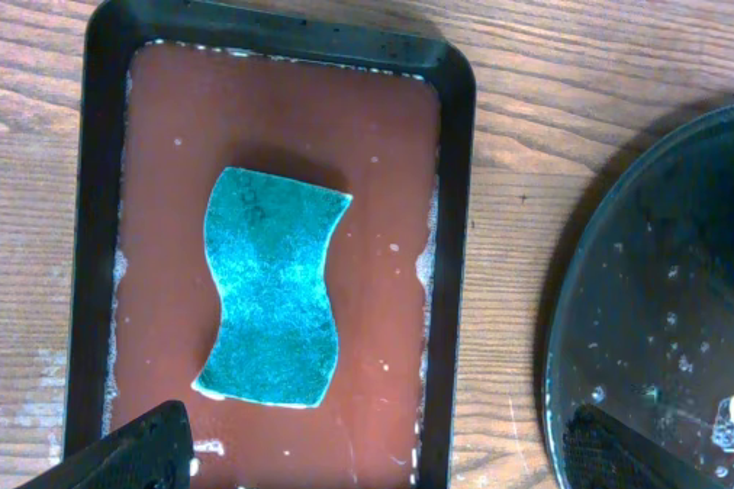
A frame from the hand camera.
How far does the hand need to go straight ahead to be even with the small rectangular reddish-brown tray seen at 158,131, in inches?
7.2 in ahead.
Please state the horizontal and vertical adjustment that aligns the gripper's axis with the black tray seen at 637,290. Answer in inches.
The in-plane displacement from the gripper axis to the black tray seen at 637,290 amounts to 6.8 in to the right and 3.2 in down.
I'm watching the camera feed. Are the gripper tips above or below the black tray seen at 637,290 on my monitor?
In the shot, the gripper tips are below the black tray seen at 637,290.
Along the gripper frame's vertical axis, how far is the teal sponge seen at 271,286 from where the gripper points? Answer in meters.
The gripper's vertical error to the teal sponge seen at 271,286, expressed in its own frame, is 0.045 m down.
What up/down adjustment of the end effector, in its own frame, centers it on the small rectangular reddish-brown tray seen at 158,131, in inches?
In the gripper frame, the vertical correction needed to align with the small rectangular reddish-brown tray seen at 158,131 is 1.0 in up.
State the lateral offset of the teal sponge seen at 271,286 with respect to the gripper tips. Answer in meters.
Probably 0.053 m to the left.
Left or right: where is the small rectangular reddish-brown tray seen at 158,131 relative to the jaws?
Left for the small rectangular reddish-brown tray seen at 158,131.
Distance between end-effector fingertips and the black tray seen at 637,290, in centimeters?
About 27.5 cm straight-line.
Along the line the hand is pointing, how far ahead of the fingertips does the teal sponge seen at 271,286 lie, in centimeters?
Approximately 14.0 cm.
